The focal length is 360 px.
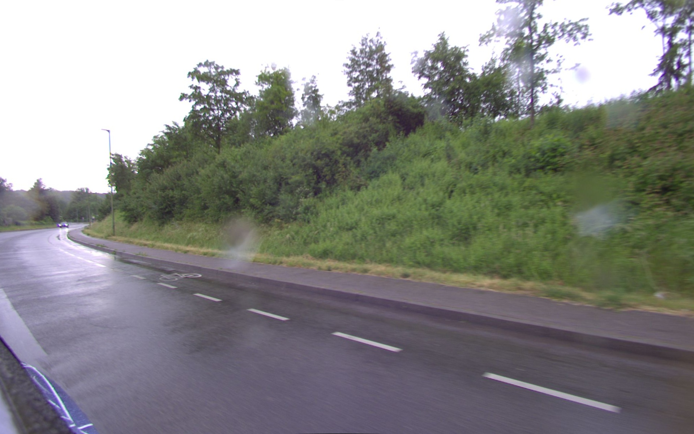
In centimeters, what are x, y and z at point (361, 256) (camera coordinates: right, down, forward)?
(55, 110, 1010)

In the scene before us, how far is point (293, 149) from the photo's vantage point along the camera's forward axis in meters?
17.2

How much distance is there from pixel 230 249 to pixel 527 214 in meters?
11.1

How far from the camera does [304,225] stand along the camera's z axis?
45.5ft

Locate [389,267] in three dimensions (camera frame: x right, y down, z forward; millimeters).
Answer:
(1233, 1287, 9236)

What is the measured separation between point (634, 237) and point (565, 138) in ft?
15.5

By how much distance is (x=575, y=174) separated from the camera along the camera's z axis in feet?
32.0

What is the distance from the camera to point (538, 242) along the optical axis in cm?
762

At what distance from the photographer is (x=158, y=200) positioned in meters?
23.1

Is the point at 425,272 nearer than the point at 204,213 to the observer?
Yes

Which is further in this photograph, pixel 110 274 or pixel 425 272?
pixel 110 274

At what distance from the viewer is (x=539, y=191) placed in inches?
375

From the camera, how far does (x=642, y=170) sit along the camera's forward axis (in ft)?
28.8

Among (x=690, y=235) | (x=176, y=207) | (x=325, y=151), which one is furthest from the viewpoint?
(x=176, y=207)

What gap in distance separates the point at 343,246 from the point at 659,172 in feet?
24.8

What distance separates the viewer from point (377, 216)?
11.3m

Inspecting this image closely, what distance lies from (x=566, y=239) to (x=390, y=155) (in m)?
9.30

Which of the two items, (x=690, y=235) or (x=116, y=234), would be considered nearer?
(x=690, y=235)

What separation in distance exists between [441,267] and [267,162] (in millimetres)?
12970

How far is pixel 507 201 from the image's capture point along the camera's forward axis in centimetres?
944

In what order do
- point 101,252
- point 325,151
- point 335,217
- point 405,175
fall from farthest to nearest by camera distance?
point 101,252 > point 325,151 > point 405,175 > point 335,217

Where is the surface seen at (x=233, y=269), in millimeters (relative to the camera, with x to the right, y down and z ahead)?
(-2923, 1426, 9755)

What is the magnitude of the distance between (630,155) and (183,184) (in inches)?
865
